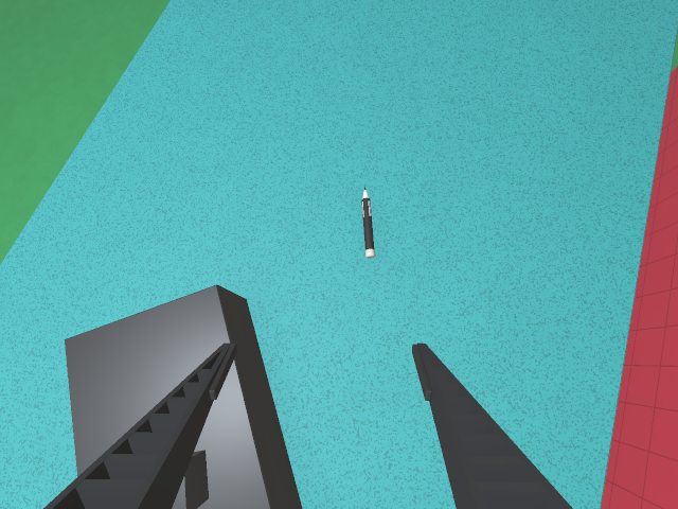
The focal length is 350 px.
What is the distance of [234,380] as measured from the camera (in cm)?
29.2

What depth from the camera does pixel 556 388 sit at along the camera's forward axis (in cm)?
34.2

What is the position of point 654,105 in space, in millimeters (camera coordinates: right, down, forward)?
(378, -178, 420)

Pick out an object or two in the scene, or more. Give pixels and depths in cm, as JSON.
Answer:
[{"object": "pen", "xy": [368, 226], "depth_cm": 39.6}, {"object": "box", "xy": [156, 364], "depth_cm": 30.1}]

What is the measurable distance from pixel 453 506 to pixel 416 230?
27.0cm

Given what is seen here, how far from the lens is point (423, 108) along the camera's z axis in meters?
0.447

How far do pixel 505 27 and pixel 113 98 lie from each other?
551 mm

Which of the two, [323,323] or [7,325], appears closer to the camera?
[323,323]

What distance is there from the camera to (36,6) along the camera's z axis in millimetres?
1870

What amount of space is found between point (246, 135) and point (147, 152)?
0.439ft

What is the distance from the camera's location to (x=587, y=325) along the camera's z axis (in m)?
0.356

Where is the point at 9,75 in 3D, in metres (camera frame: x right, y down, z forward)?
(-1.639, -0.887, 1.741)

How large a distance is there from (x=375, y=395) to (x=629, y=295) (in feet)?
0.920

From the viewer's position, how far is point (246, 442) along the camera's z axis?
27.7 cm

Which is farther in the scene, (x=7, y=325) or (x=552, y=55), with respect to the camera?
(x=552, y=55)

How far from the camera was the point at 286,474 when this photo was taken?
12.62 inches

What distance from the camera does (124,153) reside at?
18.41 inches

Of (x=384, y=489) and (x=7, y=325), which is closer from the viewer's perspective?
(x=384, y=489)
